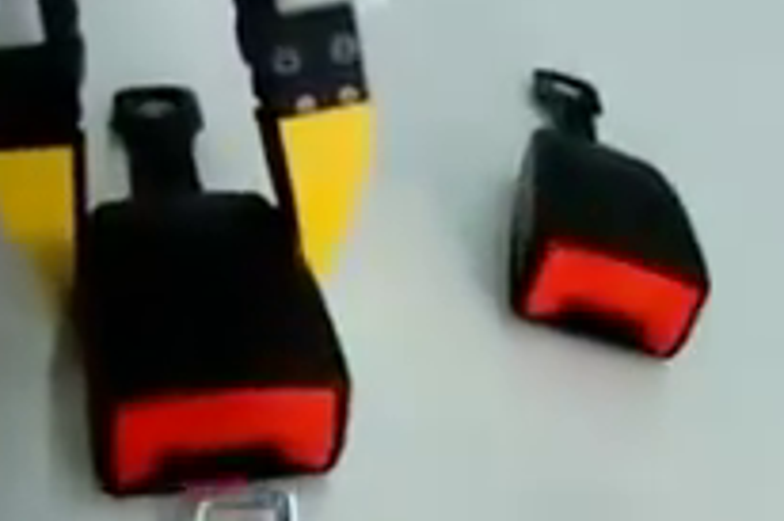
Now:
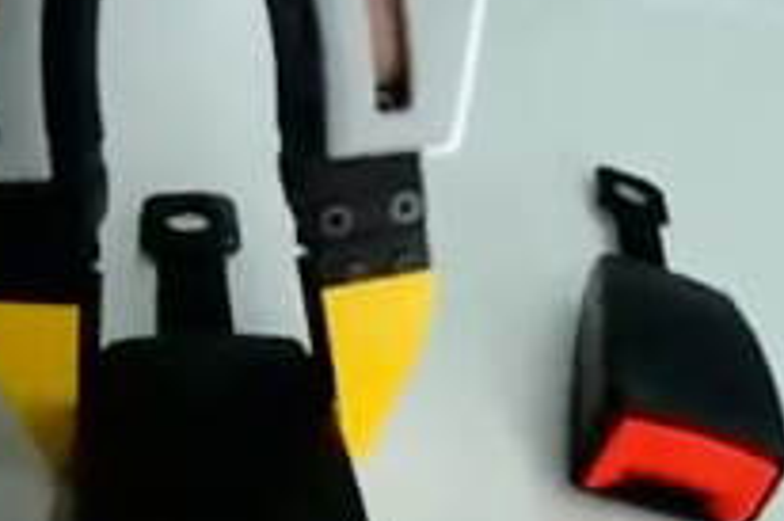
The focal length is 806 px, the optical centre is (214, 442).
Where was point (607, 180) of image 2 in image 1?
[544, 79]
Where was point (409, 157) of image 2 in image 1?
[343, 7]
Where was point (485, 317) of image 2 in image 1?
[435, 192]
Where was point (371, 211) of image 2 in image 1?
[315, 53]
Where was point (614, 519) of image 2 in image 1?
[553, 343]
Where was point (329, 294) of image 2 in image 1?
[285, 125]
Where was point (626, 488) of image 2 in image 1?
[562, 317]
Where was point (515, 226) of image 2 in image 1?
[464, 125]
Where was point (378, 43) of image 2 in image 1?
out of view
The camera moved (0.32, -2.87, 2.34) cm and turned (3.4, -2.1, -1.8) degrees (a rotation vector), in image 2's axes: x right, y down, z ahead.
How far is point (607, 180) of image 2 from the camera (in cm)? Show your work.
Same point in image 1: (544, 79)
Lens distortion: too large to triangulate
Estimated depth: about 25.5 cm
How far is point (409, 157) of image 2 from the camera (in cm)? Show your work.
Same point in image 1: (343, 7)
Lens distortion: too large to triangulate
Estimated depth: about 12.9 cm
